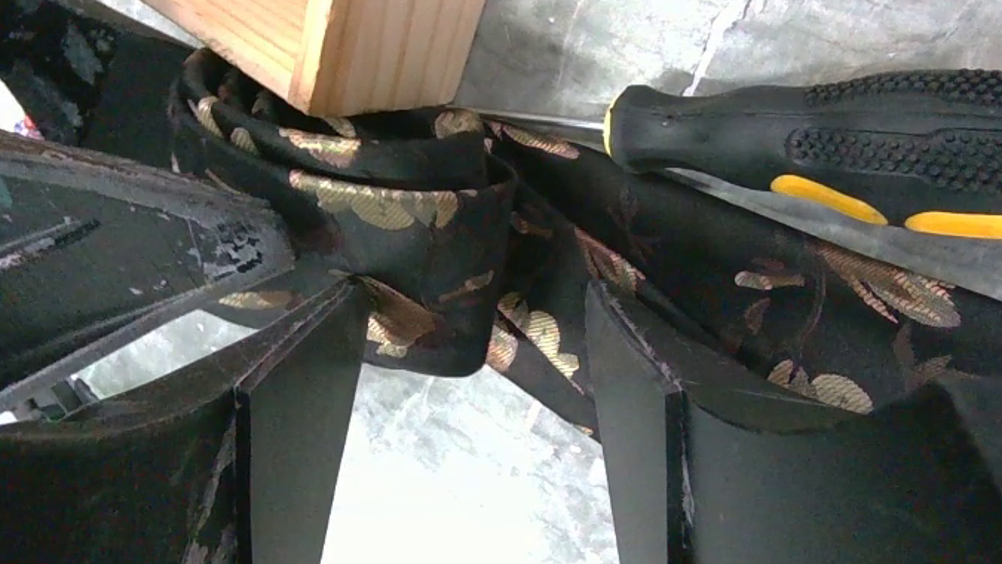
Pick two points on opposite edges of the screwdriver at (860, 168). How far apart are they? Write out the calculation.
True size ≈ 2.3 cm
Edge pixels: (860, 77), (860, 220)
Apparent size = 220 - 77 = 143 px
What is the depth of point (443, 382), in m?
0.196
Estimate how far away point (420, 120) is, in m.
0.154
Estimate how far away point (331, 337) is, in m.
0.119
